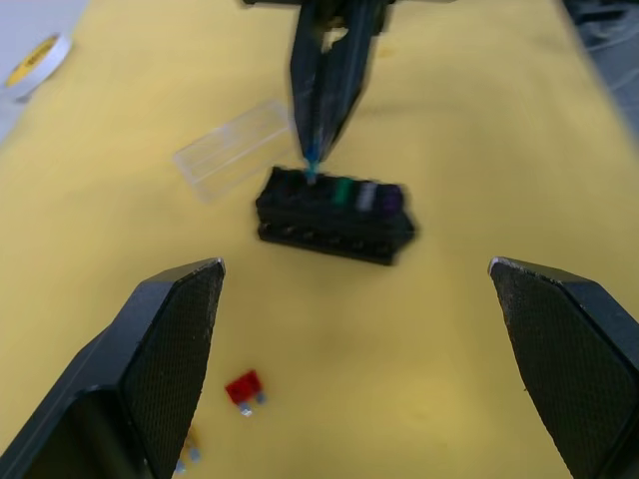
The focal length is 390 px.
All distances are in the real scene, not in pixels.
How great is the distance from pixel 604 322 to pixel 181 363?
0.075 m

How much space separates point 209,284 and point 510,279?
0.234 feet

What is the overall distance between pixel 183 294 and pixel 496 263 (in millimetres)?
75

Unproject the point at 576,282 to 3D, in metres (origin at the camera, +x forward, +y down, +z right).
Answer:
(0.074, 0.008, 0.049)

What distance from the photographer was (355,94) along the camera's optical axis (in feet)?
0.536

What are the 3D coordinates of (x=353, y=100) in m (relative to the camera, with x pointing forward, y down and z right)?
(0.165, -0.060, 0.014)

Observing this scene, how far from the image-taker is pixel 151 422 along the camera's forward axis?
0.063m

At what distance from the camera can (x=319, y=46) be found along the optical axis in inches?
6.63

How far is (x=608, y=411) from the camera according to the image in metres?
0.061

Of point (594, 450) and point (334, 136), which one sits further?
point (334, 136)

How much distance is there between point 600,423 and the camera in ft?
0.206

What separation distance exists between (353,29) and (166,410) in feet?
0.502

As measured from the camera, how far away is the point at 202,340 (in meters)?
0.086

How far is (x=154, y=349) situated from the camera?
64mm

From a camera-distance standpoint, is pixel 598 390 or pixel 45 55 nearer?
pixel 598 390

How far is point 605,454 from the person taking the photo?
2.43 inches

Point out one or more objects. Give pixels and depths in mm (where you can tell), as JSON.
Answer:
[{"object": "red fuse", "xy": [246, 388], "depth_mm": 214}, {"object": "clear cover", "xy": [236, 150]}, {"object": "box", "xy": [335, 215], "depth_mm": 225}]

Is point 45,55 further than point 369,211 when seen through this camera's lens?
Yes
